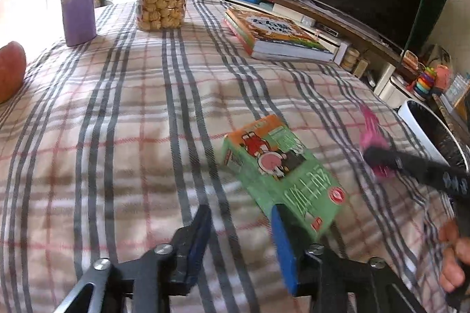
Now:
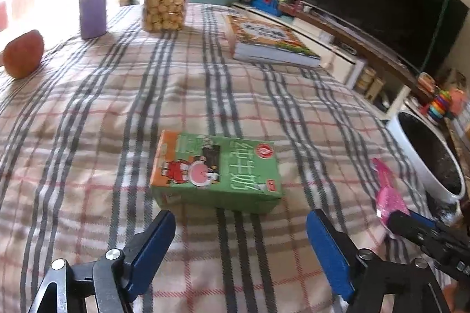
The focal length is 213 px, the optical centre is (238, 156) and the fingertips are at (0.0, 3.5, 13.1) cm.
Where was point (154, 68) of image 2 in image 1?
[174, 75]
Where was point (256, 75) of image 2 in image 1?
[286, 76]
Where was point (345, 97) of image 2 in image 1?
[365, 93]
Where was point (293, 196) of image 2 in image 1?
[357, 204]
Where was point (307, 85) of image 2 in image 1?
[332, 83]
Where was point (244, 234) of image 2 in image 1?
[332, 251]
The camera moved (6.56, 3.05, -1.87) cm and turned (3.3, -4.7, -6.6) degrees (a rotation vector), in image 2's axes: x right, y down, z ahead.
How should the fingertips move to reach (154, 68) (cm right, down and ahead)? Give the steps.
Match in image 1: (174, 75)
Lens distortion: too large to triangulate
Estimated depth ≈ 24.4 cm
Right of the camera ≈ -10.9 cm
Down from the camera ≈ -11.4 cm
From the fingertips = (right, down, depth) - fingertips = (-10.9, -11.4, 24.4) - (0.0, 3.5, 13.1) = (-10.9, -14.9, 11.3) cm
Between the fingers? no
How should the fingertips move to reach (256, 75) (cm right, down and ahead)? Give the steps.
Match in image 1: (286, 76)
Lens distortion: small
With the camera's turn undone = (286, 76) rotated by (-3.3, 4.7, 6.6) degrees = (312, 95)
Shift in x = 312 - 256 = 56 px
Pixels from centre = 312 - 238 = 74 px
Depth = (focal length * move right - pixels from centre * move ahead) / shift = (213 * 6.56 - 74 * (-1.87)) / 56 = (1397.28 - (-138.38)) / 56 = 1535.66 / 56 = 27.4 cm
Right of the camera ≈ 2.5 cm
Down from the camera ≈ -11.1 cm
From the fingertips = (right, down, depth) - fingertips = (2.5, -11.1, 27.4) - (0.0, 3.5, 13.1) = (2.5, -14.6, 14.3) cm
Between the fingers? no
